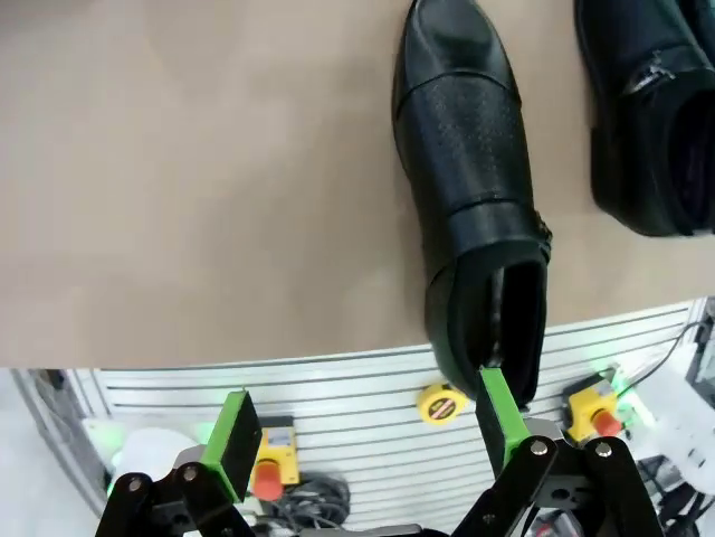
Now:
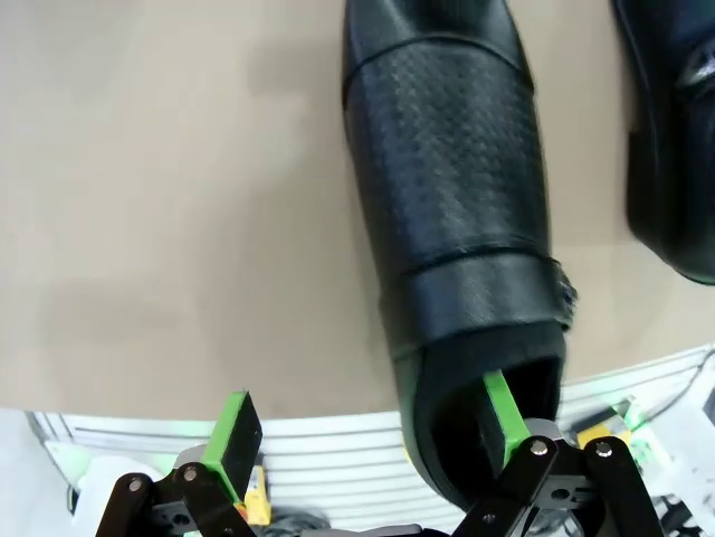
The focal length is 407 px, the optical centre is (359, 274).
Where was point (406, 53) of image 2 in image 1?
[440, 82]
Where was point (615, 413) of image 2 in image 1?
[601, 378]
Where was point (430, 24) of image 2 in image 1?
[455, 62]
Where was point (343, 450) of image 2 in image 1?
[364, 411]
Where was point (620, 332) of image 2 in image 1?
[594, 285]
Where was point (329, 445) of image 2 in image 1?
[352, 407]
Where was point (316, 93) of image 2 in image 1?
[372, 104]
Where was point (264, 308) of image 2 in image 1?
[329, 260]
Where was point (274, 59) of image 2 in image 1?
[343, 79]
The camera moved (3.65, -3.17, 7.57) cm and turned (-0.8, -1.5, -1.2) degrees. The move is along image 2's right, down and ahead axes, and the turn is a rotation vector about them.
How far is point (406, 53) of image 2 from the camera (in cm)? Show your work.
In image 1: (440, 82)
Lens distortion: too large to triangulate
Depth ≈ 12.7 cm
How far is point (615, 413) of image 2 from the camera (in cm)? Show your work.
In image 1: (601, 378)
Lens distortion: too large to triangulate
Depth ≈ 47.4 cm
